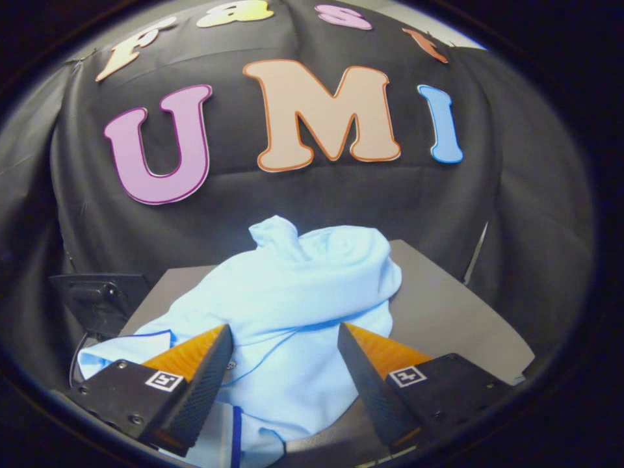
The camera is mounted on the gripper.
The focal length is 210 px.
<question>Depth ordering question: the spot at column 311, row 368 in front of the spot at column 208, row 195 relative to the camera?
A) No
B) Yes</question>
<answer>B) Yes</answer>
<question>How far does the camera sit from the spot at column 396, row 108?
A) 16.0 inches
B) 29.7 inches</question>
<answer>A) 16.0 inches</answer>
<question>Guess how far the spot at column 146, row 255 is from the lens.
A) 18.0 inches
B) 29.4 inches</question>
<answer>A) 18.0 inches</answer>
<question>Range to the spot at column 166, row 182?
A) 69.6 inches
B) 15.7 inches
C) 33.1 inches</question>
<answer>B) 15.7 inches</answer>
